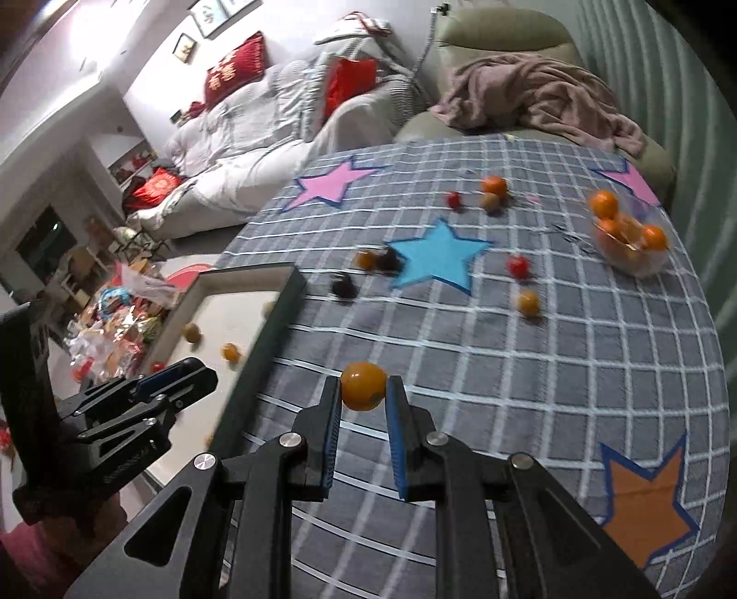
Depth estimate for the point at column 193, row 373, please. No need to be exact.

17 centimetres

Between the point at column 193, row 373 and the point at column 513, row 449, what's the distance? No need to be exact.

23 centimetres

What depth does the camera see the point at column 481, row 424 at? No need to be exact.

19 centimetres

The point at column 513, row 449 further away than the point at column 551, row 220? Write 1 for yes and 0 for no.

0

